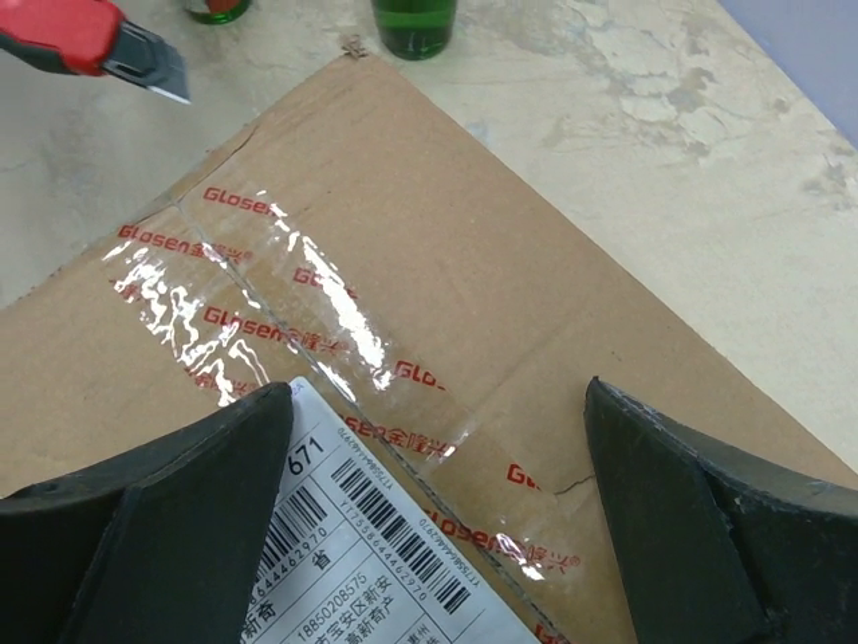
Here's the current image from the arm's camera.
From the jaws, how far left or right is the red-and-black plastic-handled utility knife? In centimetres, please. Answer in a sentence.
The TCP must translate sideways to align with the red-and-black plastic-handled utility knife, by 13 cm to the left.
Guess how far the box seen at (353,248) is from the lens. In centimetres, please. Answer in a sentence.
The distance from the camera to the box is 16 cm.
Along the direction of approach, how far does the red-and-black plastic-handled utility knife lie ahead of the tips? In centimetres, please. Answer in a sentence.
Only counting the approach direction, the red-and-black plastic-handled utility knife is forward of the fingertip plane by 11 cm.
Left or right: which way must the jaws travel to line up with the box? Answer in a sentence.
Aligning the TCP with the box requires a shift to the left.
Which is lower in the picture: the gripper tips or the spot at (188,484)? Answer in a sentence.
In the picture, the spot at (188,484) appears lower than the gripper tips.
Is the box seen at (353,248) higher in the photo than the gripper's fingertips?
Yes.
